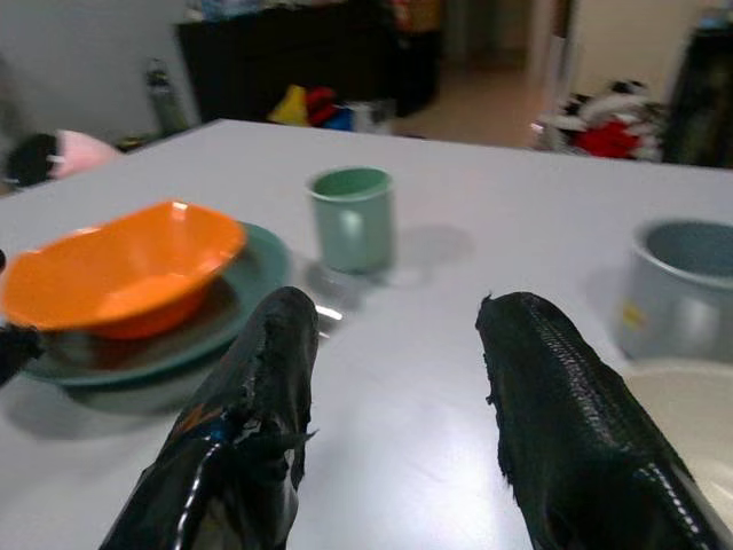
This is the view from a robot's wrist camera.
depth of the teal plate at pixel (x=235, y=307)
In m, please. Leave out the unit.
0.381
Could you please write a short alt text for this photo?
Two black gripper fingers reach over a white table set with a bowl, a plate and mugs.
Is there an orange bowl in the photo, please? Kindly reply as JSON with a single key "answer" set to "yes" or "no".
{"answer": "yes"}
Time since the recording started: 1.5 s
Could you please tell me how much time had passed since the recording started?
1.5 seconds had passed since the recording started.
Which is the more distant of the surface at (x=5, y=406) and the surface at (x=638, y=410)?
surface at (x=5, y=406)
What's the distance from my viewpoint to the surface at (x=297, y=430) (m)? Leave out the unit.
0.070
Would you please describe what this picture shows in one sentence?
A gripper's two dark fingers are held over a white table with an orange bowl on a teal plate, a green mug and a grey mug, with a cluttered room behind.
